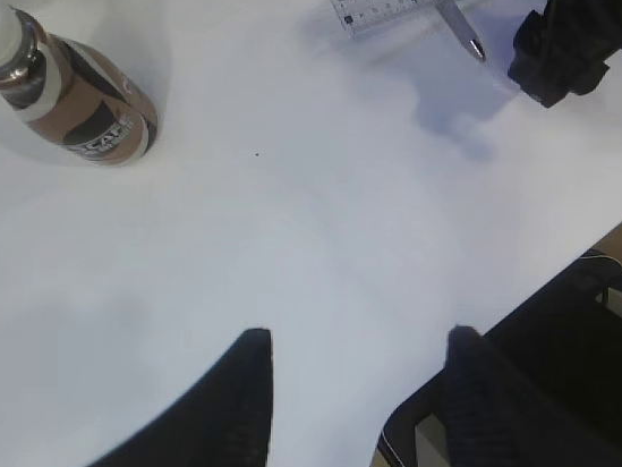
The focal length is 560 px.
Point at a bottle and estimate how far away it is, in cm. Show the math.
Position in the image: (70, 96)
Edges: (37, 132), (84, 44)
Span in the image = √((84 - 37)² + (132 - 44)²) = 100 px
Real span ≈ 5.2 cm
Distance from the camera = focal length · real span / span in the image = 560 · 5.2 / 100 = 29.1 cm
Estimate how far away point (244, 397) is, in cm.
9.2
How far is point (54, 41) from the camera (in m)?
0.27
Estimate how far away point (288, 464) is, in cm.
36.5
